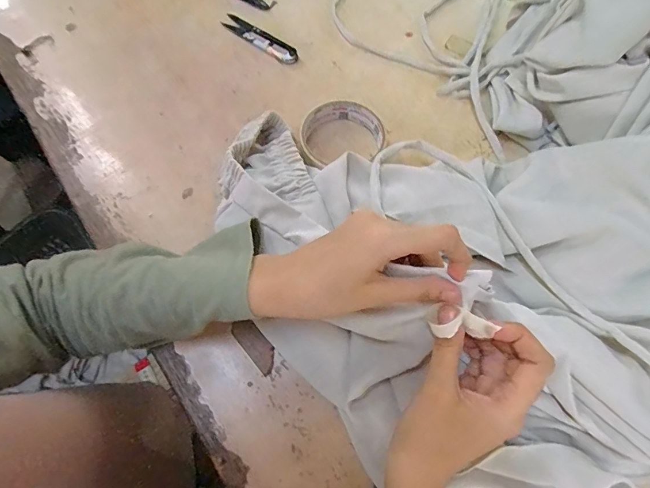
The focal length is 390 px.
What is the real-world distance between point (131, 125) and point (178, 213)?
12.3cm

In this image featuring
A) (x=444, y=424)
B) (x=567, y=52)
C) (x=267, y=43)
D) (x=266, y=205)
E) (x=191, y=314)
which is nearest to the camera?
(x=444, y=424)

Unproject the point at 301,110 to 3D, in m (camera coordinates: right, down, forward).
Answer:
(-0.026, -0.145, 0.432)

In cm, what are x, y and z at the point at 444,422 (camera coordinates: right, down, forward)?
(7.4, 11.0, 24.0)

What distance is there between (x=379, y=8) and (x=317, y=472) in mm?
489

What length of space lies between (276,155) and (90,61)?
273mm

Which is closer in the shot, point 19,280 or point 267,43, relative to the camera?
point 19,280

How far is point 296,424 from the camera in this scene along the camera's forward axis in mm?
312

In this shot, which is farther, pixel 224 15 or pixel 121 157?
pixel 224 15

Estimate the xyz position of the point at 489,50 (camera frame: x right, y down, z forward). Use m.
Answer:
(0.185, -0.217, 0.449)

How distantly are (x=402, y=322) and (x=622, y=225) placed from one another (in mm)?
212

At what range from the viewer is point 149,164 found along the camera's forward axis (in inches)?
15.64

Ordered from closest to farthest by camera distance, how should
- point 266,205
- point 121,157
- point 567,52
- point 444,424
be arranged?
1. point 444,424
2. point 266,205
3. point 567,52
4. point 121,157

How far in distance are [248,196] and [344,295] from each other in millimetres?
125

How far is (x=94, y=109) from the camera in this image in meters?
0.424

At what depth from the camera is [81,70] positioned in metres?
0.441

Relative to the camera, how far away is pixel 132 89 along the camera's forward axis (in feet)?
1.442

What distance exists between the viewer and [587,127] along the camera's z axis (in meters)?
0.388

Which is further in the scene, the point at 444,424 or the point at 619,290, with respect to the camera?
the point at 619,290

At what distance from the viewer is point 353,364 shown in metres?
0.318

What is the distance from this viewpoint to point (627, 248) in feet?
1.083

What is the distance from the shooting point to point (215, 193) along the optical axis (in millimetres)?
385

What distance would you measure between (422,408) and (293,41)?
400 millimetres
